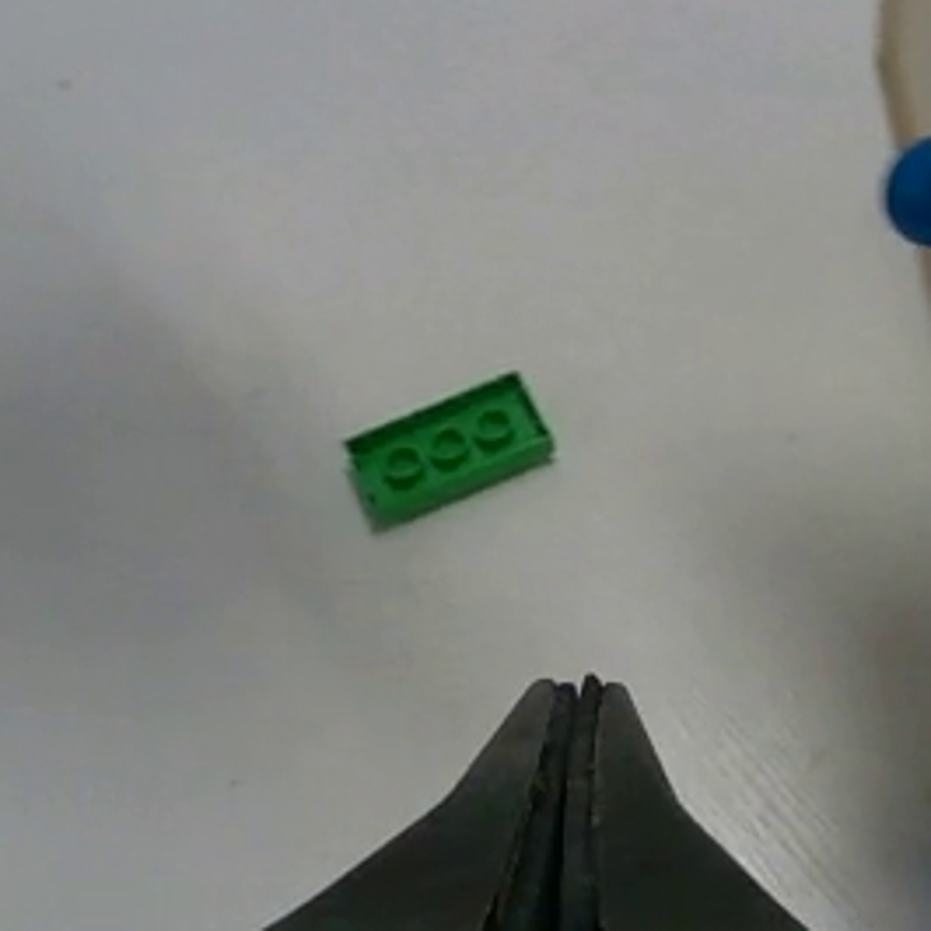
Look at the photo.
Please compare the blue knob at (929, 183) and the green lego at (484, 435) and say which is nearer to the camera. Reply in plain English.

When the blue knob at (929, 183) and the green lego at (484, 435) are compared by distance to the camera, the closer is the blue knob.

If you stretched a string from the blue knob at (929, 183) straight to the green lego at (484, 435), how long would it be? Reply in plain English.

A straight line from the blue knob at (929, 183) to the green lego at (484, 435) would be 0.24 metres long.

